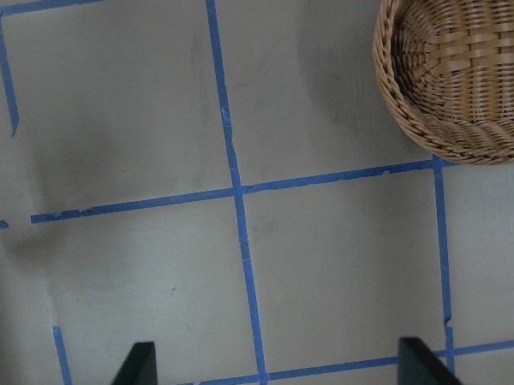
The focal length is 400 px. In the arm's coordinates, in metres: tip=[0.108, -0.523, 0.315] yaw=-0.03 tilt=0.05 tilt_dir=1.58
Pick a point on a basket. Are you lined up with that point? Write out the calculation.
Basket: pixel (445, 55)
Spot straight below the gripper: (256, 236)
Offset right in the image ≈ 0.210 m
Offset up in the image ≈ 0.197 m
Image right, in the arm's axes = (cos(yaw), sin(yaw)) = (cos(-0.03), sin(-0.03)) = (1.000, -0.030)
Image up, in the arm's axes = (-sin(yaw), cos(yaw)) = (0.030, 1.000)
Move = offset right × image right + offset up × image up = 0.210 × (1.000, -0.030) + 0.197 × (0.030, 1.000) = (0.216, 0.191) m
Target = tip + move = (0.108, -0.523) + (0.216, 0.191) = (0.324, -0.332) m
Distance to move = √(0.216² + 0.191²) = 0.288 m
Lined up (within 0.02 m)? 0.288 ≥ 0.02, so no
